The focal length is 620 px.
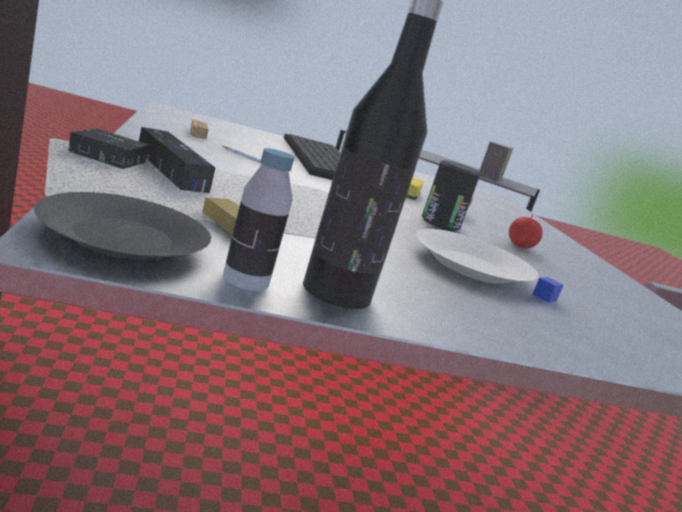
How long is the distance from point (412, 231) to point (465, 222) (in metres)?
0.24

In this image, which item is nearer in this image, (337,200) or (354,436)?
(337,200)

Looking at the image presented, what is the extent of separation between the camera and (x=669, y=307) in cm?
102.7

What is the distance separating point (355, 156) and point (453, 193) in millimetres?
515

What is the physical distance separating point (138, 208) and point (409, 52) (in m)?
0.34

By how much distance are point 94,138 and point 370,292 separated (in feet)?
1.55

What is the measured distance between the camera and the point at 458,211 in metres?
1.08

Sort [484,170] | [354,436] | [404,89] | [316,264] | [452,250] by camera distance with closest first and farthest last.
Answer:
1. [404,89]
2. [316,264]
3. [452,250]
4. [354,436]
5. [484,170]

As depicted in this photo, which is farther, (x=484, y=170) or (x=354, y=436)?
(x=484, y=170)

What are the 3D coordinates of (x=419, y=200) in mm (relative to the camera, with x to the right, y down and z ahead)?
(160, -113, 1268)

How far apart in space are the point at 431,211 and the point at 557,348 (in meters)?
0.45

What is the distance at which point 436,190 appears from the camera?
108.3 centimetres

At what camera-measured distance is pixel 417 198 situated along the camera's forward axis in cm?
128.9

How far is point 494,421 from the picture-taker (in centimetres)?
193.2

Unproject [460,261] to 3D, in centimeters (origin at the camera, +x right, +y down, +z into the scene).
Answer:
(17.5, 0.8, 90.3)

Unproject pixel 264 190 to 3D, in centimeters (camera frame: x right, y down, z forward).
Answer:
(-7.0, -6.0, 56.9)

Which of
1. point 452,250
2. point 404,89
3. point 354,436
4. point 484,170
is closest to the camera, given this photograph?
point 404,89

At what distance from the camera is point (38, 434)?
130.8 centimetres

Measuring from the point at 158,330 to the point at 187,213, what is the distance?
3.907 ft

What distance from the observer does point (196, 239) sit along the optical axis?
0.64 m

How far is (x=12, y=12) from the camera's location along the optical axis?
122.7 centimetres

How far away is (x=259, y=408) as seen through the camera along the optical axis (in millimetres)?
1631

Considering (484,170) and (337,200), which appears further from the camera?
(484,170)
